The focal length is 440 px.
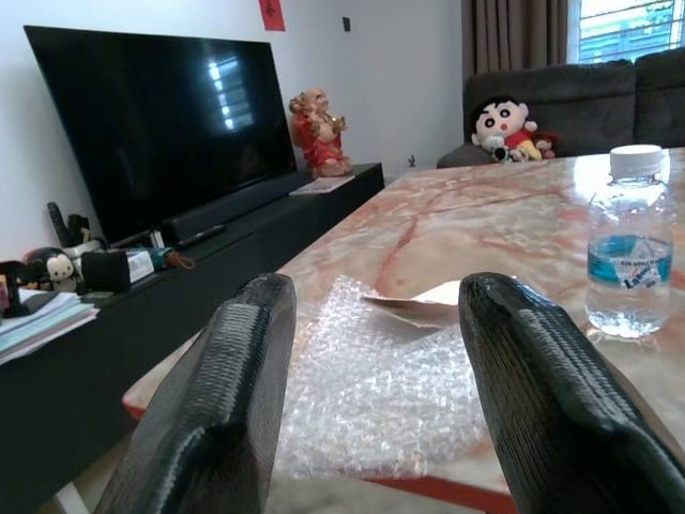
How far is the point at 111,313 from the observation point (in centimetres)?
101.3

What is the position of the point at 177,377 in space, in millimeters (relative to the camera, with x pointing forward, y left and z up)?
(62, 24, -18)

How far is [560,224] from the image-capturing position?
56.1 cm

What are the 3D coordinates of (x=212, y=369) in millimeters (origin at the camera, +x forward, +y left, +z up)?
(61, 19, -16)

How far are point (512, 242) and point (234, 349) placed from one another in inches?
20.30

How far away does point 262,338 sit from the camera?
68 mm

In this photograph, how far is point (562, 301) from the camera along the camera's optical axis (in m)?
0.38

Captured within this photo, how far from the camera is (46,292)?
0.98 meters

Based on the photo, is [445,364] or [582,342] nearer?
[582,342]

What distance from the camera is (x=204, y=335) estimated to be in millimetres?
68

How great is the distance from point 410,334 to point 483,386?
0.25 meters

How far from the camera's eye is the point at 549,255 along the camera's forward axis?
47.9cm

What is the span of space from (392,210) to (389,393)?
525mm

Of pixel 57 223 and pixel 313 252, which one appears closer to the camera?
pixel 313 252

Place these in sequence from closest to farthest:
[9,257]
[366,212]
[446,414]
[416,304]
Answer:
[446,414] → [416,304] → [366,212] → [9,257]

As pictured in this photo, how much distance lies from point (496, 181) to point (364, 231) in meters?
0.32

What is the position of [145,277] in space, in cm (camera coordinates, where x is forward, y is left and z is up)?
(113.3, 52.7, -6.0)

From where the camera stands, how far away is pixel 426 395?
10.43 inches

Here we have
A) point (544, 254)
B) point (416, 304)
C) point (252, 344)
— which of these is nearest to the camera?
point (252, 344)

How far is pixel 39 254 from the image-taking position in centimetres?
119.8

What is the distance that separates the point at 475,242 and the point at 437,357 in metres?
0.29

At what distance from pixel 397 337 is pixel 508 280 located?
251mm

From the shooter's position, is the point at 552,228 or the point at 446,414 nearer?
the point at 446,414
